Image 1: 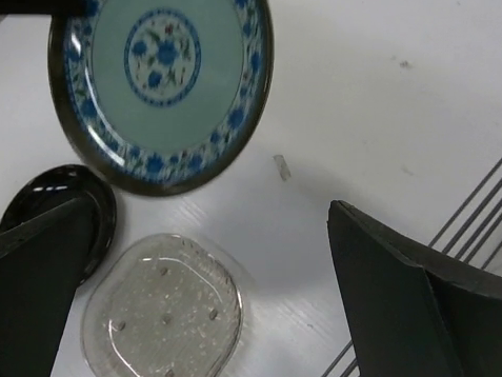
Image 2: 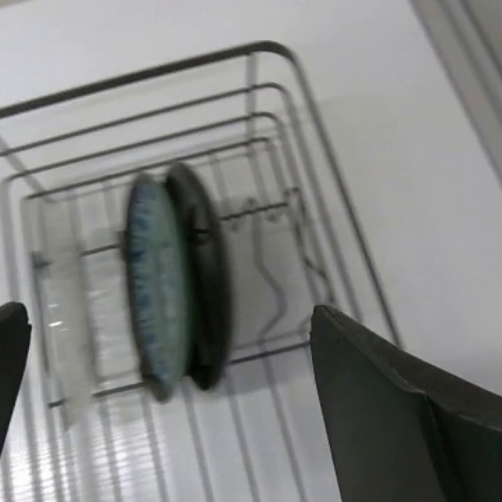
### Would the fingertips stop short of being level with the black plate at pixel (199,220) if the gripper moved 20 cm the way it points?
No

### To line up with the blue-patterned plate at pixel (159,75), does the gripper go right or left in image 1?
Left

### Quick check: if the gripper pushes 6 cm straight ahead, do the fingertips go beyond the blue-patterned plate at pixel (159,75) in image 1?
No

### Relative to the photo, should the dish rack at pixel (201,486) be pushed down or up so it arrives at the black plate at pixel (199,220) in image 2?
Up

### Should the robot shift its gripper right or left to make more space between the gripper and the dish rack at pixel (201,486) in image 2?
Left

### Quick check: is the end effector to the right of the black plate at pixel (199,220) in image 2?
No

